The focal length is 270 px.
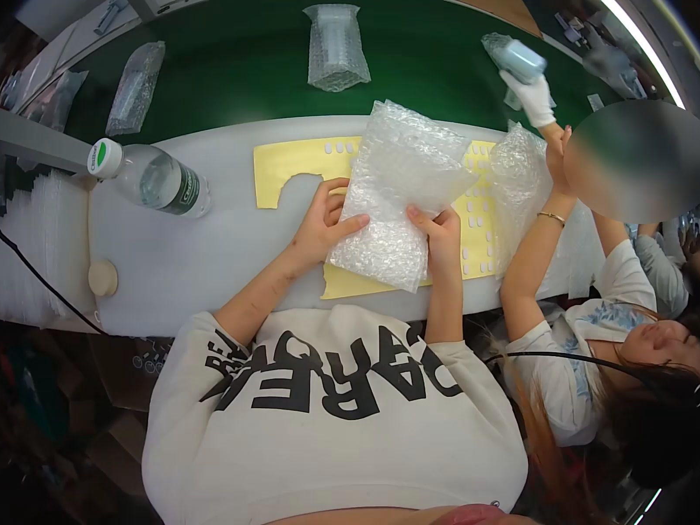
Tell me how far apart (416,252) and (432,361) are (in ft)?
0.43

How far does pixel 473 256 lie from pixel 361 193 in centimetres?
22.2

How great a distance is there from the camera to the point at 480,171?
1.336ft

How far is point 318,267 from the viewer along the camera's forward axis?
1.242 feet

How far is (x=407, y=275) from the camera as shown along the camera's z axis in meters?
0.31

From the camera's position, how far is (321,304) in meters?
0.38

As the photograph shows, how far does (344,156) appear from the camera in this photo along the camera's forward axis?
1.242ft

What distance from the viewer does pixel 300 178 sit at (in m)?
0.37

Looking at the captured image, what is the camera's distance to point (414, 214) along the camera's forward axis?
336 mm

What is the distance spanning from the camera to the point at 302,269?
1.056 feet

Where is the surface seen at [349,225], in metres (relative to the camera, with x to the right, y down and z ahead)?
(-0.001, -0.044, 0.315)

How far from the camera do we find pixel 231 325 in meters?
0.31

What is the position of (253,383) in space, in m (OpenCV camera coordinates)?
(-0.086, 0.109, 0.214)

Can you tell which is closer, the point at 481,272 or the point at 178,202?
the point at 178,202

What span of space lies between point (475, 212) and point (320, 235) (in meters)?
0.27

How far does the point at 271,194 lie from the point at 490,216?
0.35 meters

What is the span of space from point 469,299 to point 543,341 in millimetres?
151

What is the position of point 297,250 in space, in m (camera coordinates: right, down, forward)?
(-0.063, -0.014, 0.319)

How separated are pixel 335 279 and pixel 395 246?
0.342ft
